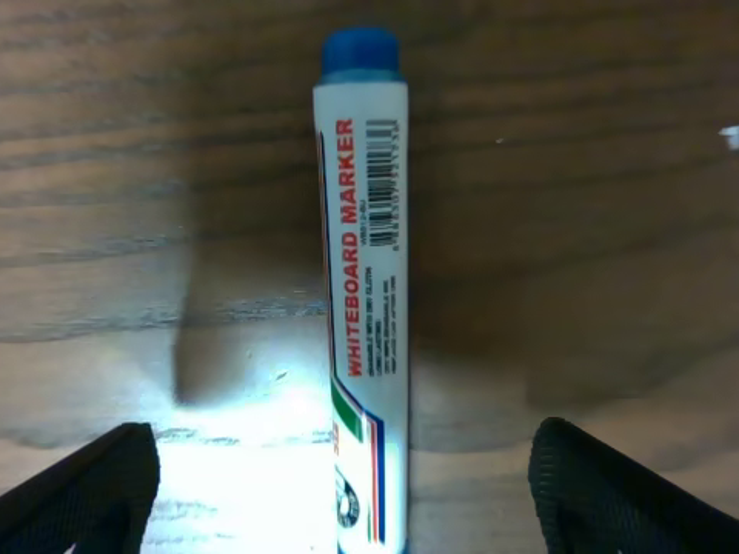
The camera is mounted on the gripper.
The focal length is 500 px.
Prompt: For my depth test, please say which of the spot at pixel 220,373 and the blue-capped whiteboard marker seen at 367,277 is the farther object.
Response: the spot at pixel 220,373

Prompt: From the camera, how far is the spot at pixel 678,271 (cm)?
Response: about 10.4 centimetres

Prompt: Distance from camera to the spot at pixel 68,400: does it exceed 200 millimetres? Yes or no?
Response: no

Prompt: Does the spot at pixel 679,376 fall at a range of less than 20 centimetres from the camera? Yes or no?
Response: yes

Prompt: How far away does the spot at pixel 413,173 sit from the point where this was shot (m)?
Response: about 0.097 metres

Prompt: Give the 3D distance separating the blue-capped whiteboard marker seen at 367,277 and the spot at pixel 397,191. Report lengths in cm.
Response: about 1.6 centimetres

